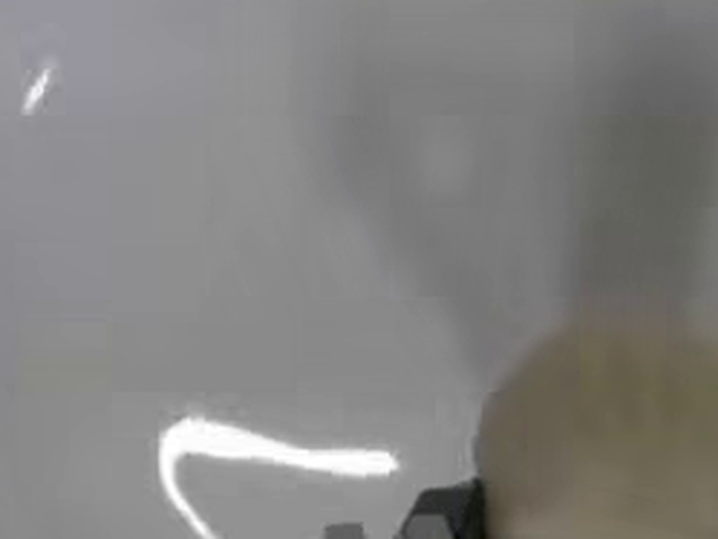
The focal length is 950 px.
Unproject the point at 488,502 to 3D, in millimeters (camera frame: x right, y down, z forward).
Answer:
(30, 54, 217)

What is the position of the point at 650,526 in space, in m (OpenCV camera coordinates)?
(0.065, 0.058, 0.202)

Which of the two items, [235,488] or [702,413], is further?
[235,488]

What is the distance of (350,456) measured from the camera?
0.978ft

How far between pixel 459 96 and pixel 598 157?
4.5 cm

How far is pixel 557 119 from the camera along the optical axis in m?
0.280

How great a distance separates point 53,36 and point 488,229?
0.440 feet

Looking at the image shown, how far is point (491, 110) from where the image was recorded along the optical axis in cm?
28.3

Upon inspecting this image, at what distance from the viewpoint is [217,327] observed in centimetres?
30.2

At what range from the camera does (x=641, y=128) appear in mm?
275

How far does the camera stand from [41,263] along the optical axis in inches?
11.99

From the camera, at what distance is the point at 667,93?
0.893ft

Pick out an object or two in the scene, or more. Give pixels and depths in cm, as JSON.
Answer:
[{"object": "plate", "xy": [85, 263], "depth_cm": 30.5}, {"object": "bun", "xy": [627, 439], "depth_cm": 21.1}]

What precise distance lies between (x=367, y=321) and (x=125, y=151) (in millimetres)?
86

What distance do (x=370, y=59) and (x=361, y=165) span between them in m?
0.032

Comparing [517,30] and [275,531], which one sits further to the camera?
[275,531]

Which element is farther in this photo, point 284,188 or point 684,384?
point 284,188

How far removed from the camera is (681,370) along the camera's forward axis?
0.216 m
